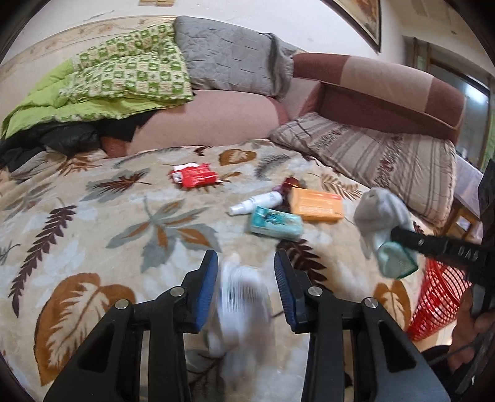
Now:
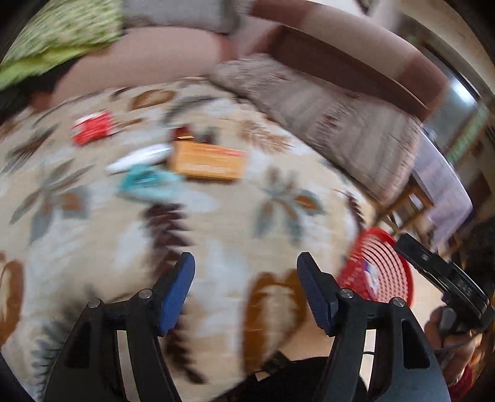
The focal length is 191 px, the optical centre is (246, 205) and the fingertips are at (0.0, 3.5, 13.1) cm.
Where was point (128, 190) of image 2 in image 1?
[261, 227]
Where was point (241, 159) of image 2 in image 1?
[341, 202]
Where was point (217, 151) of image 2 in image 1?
[324, 196]
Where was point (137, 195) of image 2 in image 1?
[268, 231]
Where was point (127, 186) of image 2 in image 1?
[260, 223]
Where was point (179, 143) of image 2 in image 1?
[295, 189]
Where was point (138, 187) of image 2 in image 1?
[269, 225]
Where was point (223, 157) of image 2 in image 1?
[329, 200]
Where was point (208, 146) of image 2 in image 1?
[317, 192]
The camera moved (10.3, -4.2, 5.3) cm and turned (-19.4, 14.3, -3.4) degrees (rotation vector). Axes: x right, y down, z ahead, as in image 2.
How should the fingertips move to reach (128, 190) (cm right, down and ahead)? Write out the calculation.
Match in image 1: (261, 227)
Lens distortion: too large to triangulate
Estimated depth ~ 20.5 cm
Right of the camera ~ -14.7 cm
Down from the camera ~ -1.9 cm
Offset = (right, down, depth) - fingertips = (-14.7, -1.9, 20.5) - (0.0, 3.5, 13.1) = (-14.7, -5.4, 7.4) cm
Is that point where the fingertips would close? no
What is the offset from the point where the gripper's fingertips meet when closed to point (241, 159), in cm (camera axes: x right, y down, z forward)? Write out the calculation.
Match in image 1: (341, 202)
Lens distortion: too large to triangulate
Estimated depth ~ 28.4 cm
Right of the camera ~ -0.8 cm
Down from the camera ~ -7.0 cm
Offset = (right, down, depth) - fingertips = (-0.8, -7.0, 28.4) - (0.0, 3.5, 13.1) = (-0.8, -10.5, 15.3) cm
Is that point where the fingertips would close? no
